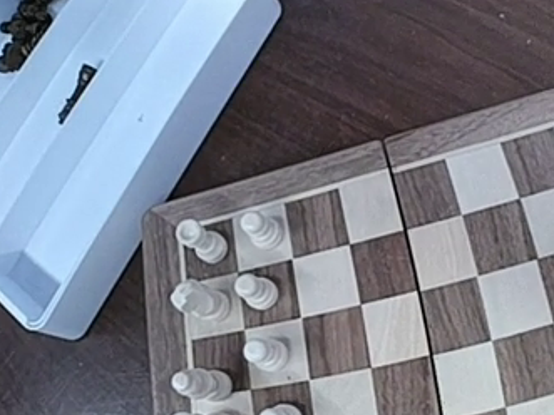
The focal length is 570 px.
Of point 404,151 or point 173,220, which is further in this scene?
point 173,220

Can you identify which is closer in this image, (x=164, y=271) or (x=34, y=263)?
(x=164, y=271)

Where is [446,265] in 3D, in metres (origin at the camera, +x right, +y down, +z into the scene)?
(0.080, 0.027, 0.259)

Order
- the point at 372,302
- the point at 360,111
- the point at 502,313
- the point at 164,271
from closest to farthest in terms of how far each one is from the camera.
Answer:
the point at 502,313 < the point at 372,302 < the point at 164,271 < the point at 360,111

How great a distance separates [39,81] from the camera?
16.41 inches

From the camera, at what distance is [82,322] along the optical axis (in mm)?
329

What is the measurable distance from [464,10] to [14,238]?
0.333 m

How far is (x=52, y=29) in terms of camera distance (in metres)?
0.406

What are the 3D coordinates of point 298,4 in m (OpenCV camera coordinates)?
(0.017, -0.139, 0.374)

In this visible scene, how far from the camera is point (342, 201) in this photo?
11.30 inches

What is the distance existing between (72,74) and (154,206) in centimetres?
15.7

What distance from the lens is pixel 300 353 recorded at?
10.52 inches

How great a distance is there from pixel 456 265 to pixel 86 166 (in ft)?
0.839

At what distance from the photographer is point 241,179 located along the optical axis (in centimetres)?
34.1

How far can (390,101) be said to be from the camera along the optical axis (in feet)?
1.071

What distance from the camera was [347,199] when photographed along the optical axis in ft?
0.941

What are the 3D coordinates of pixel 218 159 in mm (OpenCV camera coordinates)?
(-36, -30, 351)

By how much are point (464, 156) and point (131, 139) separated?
0.219m

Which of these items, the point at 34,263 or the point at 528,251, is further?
the point at 34,263

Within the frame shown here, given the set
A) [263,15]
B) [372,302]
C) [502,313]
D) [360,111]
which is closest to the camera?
[502,313]

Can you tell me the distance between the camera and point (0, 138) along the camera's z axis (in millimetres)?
408

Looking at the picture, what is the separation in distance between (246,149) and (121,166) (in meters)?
0.089

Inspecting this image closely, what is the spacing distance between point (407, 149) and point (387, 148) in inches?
0.42
